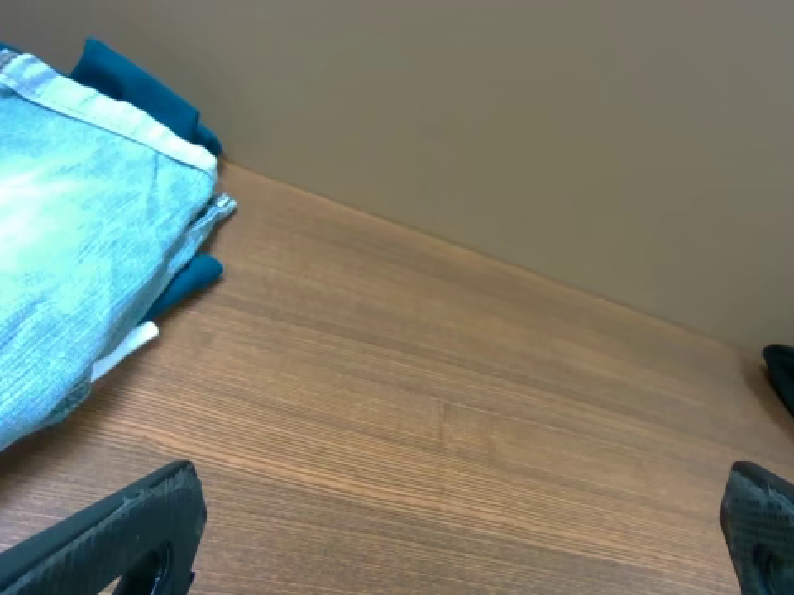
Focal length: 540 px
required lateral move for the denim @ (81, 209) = left
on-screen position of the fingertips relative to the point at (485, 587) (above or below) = above
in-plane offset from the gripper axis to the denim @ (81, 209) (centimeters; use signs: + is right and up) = -25, -3
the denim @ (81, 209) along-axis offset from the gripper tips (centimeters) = 27
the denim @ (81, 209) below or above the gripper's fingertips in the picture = above
